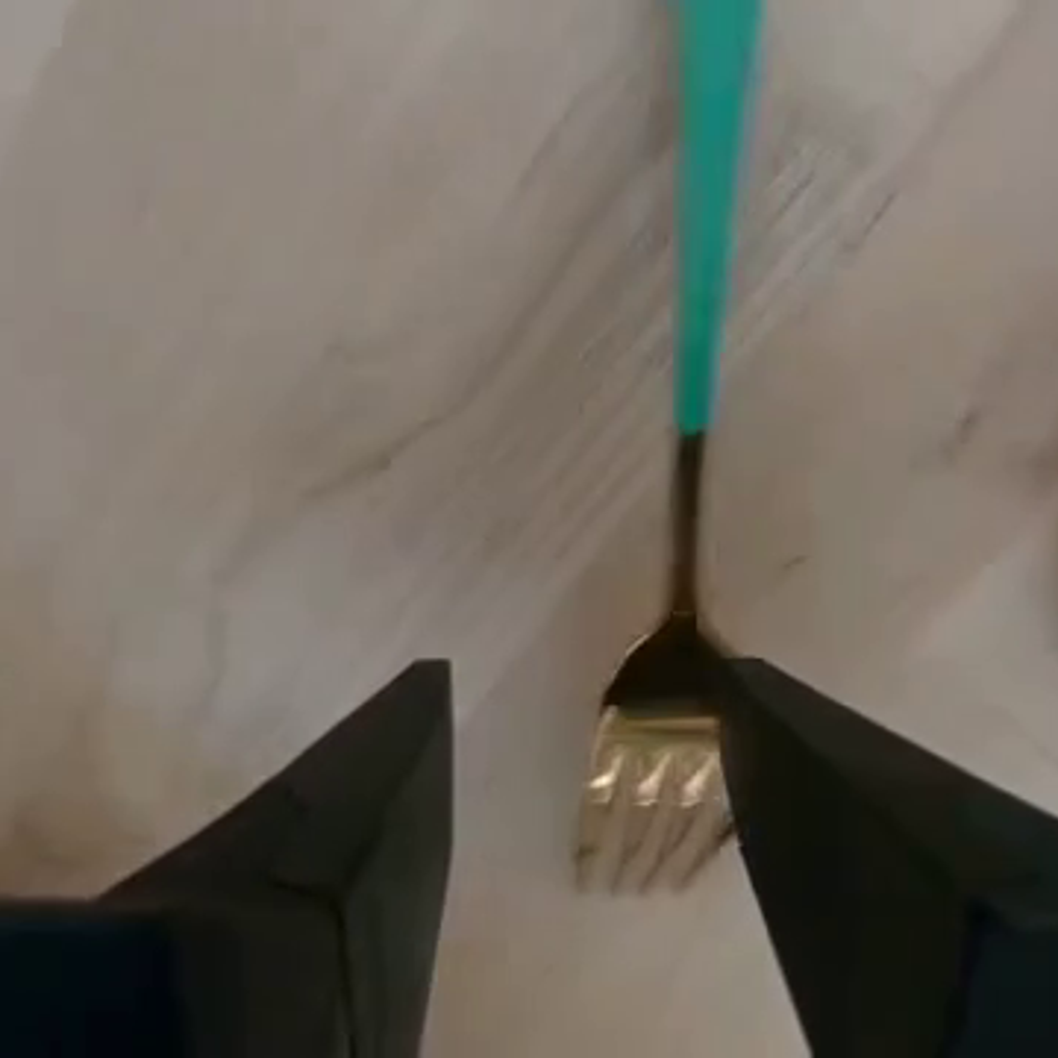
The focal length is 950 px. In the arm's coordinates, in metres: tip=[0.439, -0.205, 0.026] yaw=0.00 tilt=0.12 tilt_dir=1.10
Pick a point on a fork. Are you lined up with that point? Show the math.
Fork: pixel (656, 821)
Where the gripper would land: (546, 611)
Offset right in the picture ≈ 0.018 m
Offset up in the picture ≈ -0.035 m
Picture right, in the arm's axes = (cos(yaw), sin(yaw)) = (cos(0.00), sin(0.00)) = (1.000, 0.000)
Picture up, in the arm's axes = (-sin(yaw), cos(yaw)) = (0.000, 1.000)
Move = offset right × picture right + offset up × picture up = 0.018 × (1.000, 0.000) + (-0.035) × (0.000, 1.000) = (0.018, -0.035) m
Target = tip + move = (0.439, -0.205) + (0.018, -0.035) = (0.457, -0.240) m
Distance to move = √(0.018² + (-0.035)²) = 0.039 m
Lined up (within 0.02 m)? 0.039 ≥ 0.02, so no
